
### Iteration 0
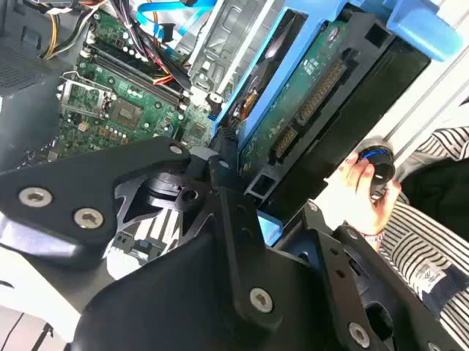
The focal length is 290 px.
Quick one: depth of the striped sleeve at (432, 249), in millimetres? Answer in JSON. {"estimate_mm": 699}

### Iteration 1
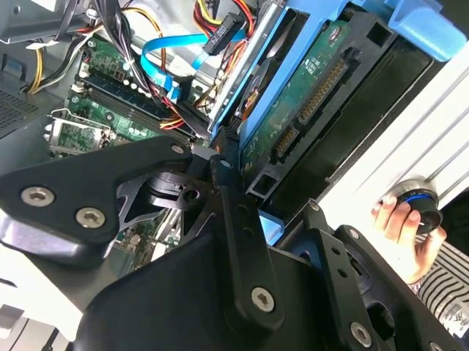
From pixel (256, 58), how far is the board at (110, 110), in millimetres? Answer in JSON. {"estimate_mm": 226}
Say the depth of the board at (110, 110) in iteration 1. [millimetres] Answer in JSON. {"estimate_mm": 349}
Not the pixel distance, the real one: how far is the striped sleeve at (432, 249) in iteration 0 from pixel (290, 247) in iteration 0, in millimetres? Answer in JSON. {"estimate_mm": 766}
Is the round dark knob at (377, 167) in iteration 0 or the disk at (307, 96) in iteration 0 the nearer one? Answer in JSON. {"estimate": "disk"}
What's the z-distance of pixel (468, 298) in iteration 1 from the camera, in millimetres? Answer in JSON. {"estimate_mm": 621}
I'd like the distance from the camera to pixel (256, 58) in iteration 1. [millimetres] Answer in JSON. {"estimate_mm": 192}
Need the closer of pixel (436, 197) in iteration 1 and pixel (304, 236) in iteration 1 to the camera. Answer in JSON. {"estimate": "pixel (304, 236) in iteration 1"}
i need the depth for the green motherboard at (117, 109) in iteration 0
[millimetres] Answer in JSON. {"estimate_mm": 449}
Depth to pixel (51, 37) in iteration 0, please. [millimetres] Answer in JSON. {"estimate_mm": 377}
